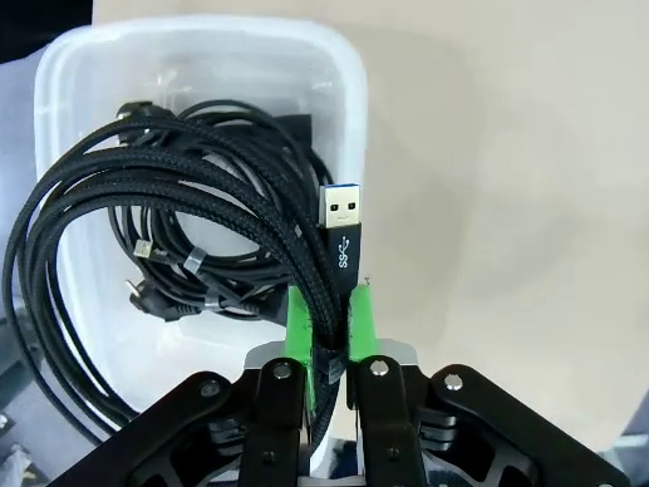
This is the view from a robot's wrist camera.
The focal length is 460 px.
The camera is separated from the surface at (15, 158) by 138.7 cm.
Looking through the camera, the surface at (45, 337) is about 16.1 cm away.
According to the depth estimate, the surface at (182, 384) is 10.6 cm from the camera.
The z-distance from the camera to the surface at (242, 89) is 32.6 cm.
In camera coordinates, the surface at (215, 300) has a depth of 36.2 cm.
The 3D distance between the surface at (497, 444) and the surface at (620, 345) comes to 40.3 cm.
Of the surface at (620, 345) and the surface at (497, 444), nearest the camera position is the surface at (497, 444).
